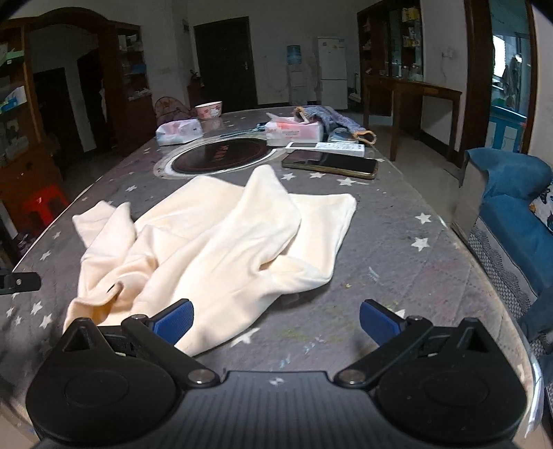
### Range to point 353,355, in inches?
Depth: 6.4 inches.

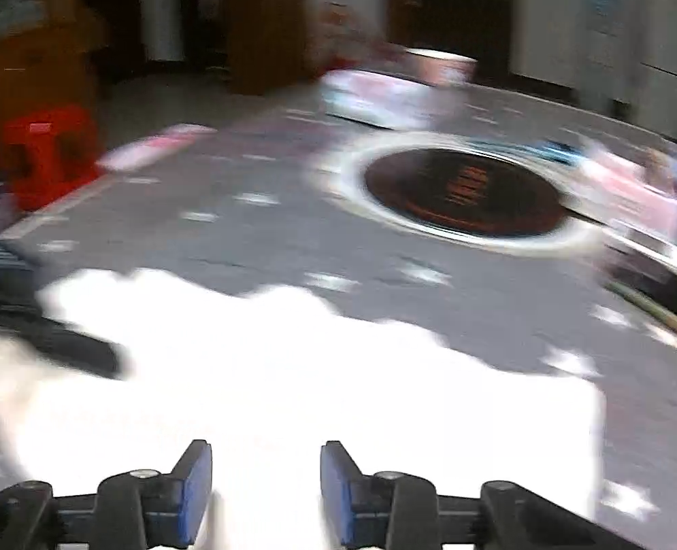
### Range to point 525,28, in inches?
Depth: 158.6 inches.

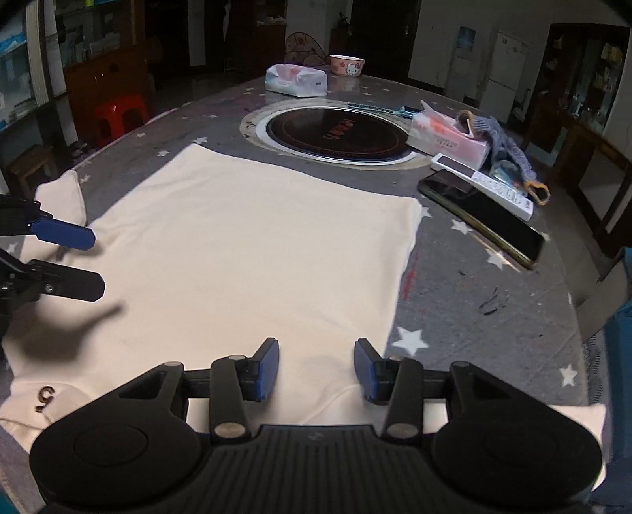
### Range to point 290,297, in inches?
Depth: 7.6 inches.

